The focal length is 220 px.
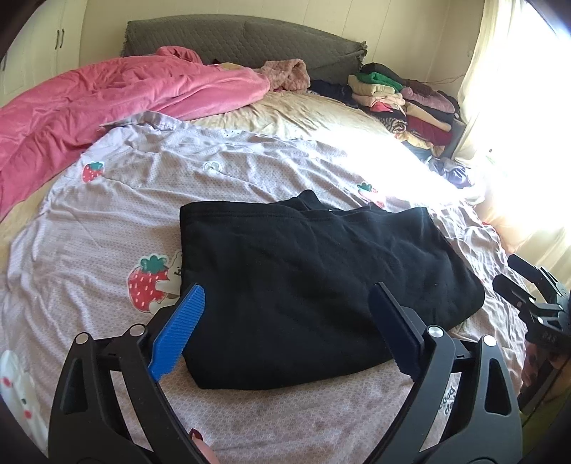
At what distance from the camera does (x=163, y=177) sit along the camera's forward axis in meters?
0.32

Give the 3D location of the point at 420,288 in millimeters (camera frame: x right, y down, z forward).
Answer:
(178, 80, 241)

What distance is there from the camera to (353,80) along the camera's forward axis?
153.5 centimetres

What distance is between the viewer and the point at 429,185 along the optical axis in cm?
58.8

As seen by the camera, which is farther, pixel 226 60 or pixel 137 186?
pixel 226 60

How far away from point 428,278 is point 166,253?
0.34 meters

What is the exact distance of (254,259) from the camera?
219 mm

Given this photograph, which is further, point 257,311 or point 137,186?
point 137,186

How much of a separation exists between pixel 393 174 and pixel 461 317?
43.9cm

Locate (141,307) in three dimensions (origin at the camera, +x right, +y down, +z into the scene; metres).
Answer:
(-0.144, 0.080, 0.175)

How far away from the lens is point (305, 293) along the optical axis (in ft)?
0.68

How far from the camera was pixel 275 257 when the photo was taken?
0.733 feet

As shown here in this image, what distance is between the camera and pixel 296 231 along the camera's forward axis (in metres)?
0.26

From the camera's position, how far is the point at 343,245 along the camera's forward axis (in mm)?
266

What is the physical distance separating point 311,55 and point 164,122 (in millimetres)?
1590

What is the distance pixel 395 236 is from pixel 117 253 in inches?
15.37

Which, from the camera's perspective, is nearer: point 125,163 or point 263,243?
point 263,243

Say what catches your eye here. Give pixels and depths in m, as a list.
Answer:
- strawberry-print sheet [107, 221]: 0.234 m
- folded black garment [314, 278]: 0.218 m
